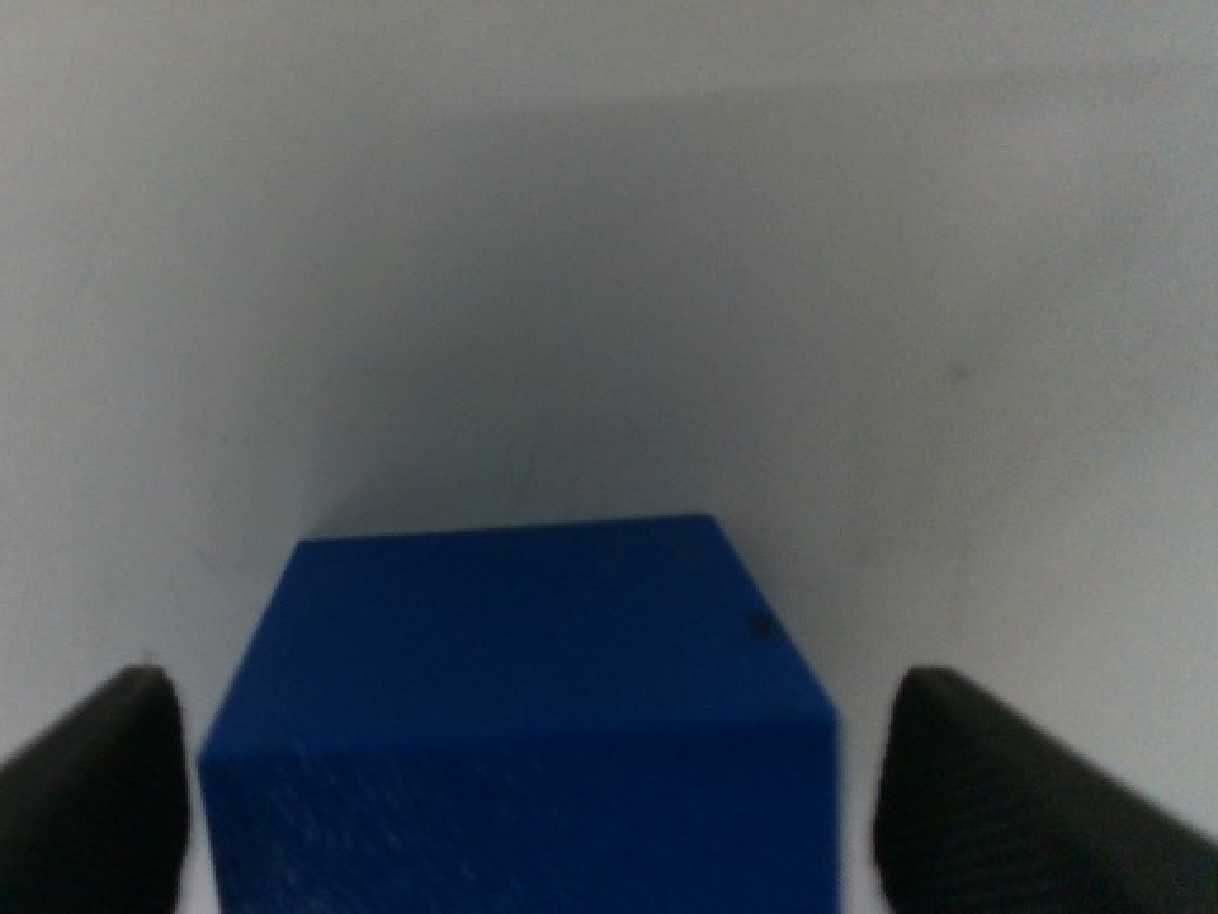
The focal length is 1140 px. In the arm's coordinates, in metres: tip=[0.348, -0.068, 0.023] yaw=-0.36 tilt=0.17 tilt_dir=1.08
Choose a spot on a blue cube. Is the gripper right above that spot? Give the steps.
Blue cube: pixel (521, 712)
Where the gripper would land: (523, 772)
Offset right in the picture ≈ 0.000 m
Offset up in the picture ≈ 0.013 m
Picture right, in the arm's axes = (cos(yaw), sin(yaw)) = (cos(-0.36), sin(-0.36)) = (0.936, -0.352)
Picture up, in the arm's axes = (-sin(yaw), cos(yaw)) = (0.352, 0.936)
Move = offset right × picture right + offset up × picture up = 0.000 × (0.936, -0.352) + 0.013 × (0.352, 0.936) = (0.005, 0.012) m
New position = tip + move = (0.348, -0.068) + (0.005, 0.012) = (0.353, -0.056) m
Length of the move = √(0.005² + 0.012²) = 0.013 m
Lined up (within 0.02 m)? 0.013 < 0.02, so yes
